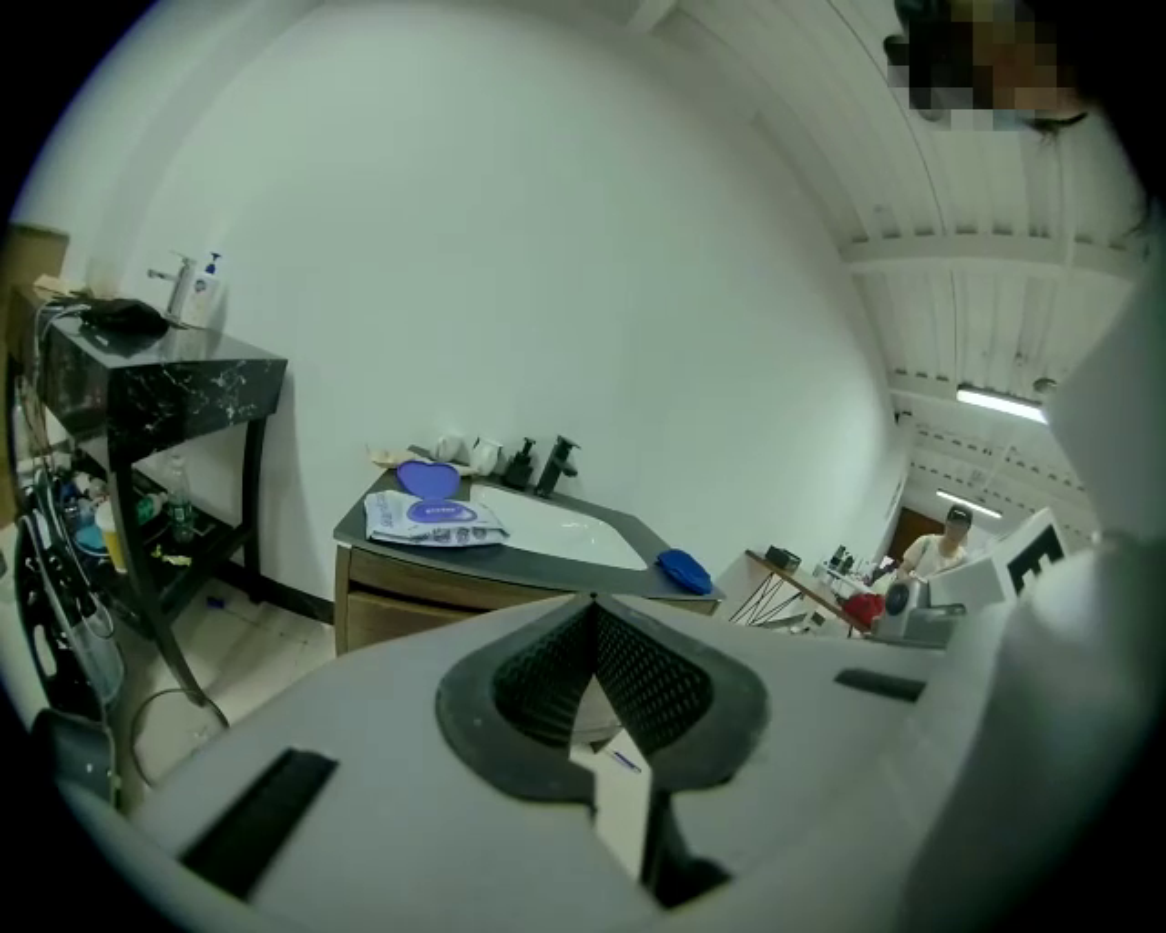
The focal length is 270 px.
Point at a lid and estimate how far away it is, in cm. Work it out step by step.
Position in the image: (427, 481)
Edges: (399, 480), (460, 480)
Size in pixels = 460 - 399 = 61 px
Actual size: about 10.4 cm
Depth = focal length * actual size / size in pixels = 270 * 10.4 / 61 = 46.0 cm
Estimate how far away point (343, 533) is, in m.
0.28
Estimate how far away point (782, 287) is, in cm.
100.3
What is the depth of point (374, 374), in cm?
59.4
